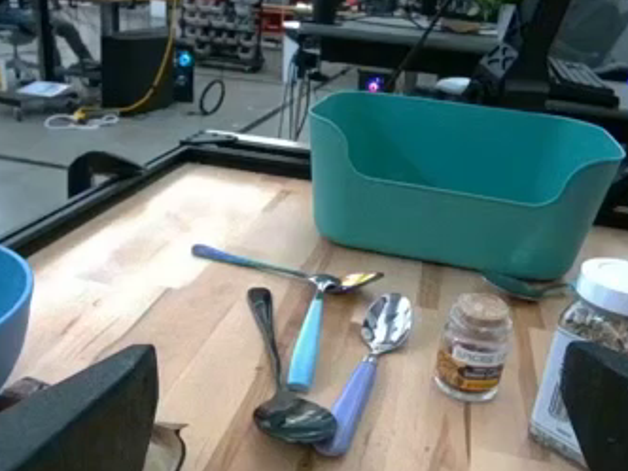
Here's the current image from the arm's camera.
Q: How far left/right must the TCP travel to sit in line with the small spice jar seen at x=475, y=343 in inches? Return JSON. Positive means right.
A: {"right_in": 3.5}
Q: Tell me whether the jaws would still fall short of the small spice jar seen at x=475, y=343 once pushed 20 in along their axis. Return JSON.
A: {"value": false}
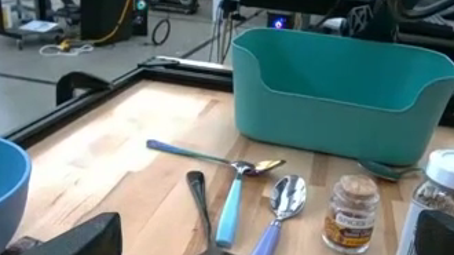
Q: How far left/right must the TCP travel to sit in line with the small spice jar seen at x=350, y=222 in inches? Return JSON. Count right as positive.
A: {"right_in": 3.4}
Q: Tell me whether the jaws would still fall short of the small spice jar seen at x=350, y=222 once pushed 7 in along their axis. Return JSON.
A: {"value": true}
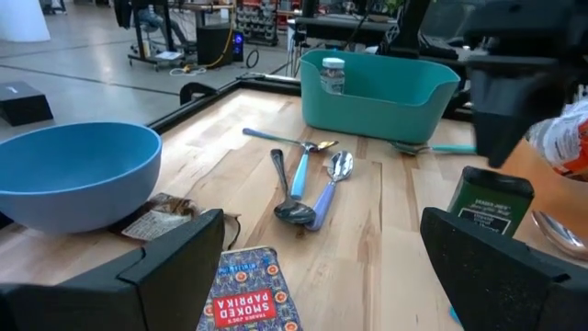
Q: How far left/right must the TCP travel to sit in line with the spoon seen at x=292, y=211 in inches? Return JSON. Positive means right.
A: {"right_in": -0.6}
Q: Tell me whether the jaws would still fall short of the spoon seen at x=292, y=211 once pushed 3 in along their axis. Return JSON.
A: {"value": true}
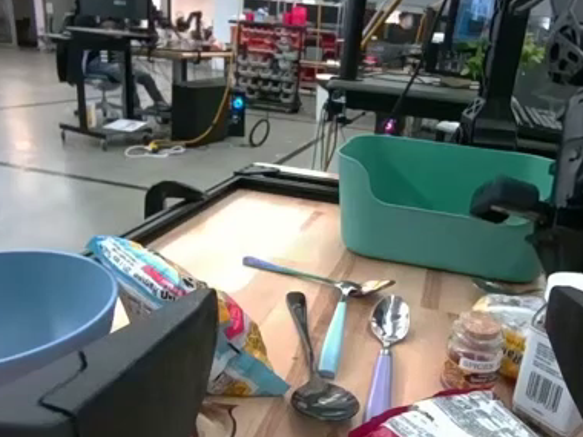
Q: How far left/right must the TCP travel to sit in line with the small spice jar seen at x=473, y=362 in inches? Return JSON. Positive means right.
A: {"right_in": 3.4}
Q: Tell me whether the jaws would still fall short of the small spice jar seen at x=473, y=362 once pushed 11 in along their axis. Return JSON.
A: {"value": false}
